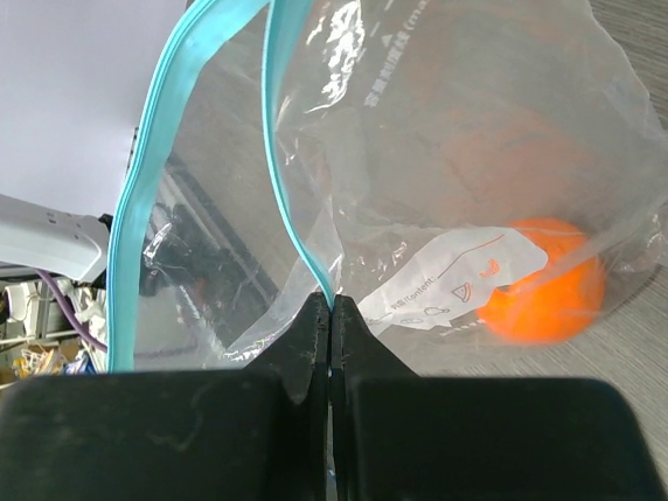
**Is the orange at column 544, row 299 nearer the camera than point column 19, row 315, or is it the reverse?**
the orange at column 544, row 299

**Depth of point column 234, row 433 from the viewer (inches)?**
approx. 1.3 in

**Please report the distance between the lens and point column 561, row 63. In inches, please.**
approx. 11.3 in

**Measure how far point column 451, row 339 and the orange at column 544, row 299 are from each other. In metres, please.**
approx. 0.108 m

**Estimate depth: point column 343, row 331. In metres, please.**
approx. 0.107 m

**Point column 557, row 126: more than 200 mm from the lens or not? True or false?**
true

